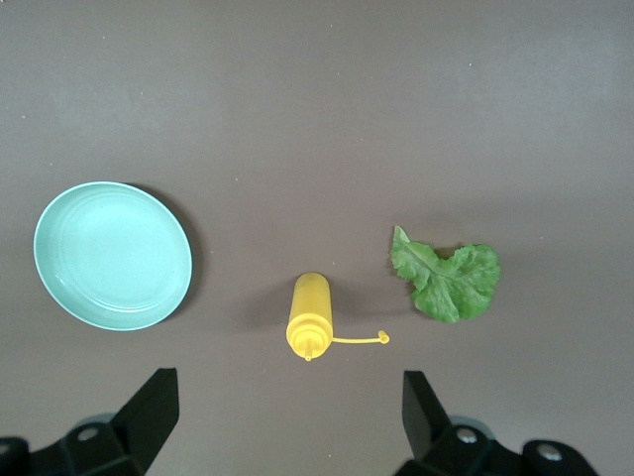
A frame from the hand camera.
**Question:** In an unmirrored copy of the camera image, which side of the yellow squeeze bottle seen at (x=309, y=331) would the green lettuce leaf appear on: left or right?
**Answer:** Right.

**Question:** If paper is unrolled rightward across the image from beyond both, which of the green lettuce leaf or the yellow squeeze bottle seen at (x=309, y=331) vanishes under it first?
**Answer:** The yellow squeeze bottle.

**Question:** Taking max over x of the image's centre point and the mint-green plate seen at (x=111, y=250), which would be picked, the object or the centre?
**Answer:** The centre.

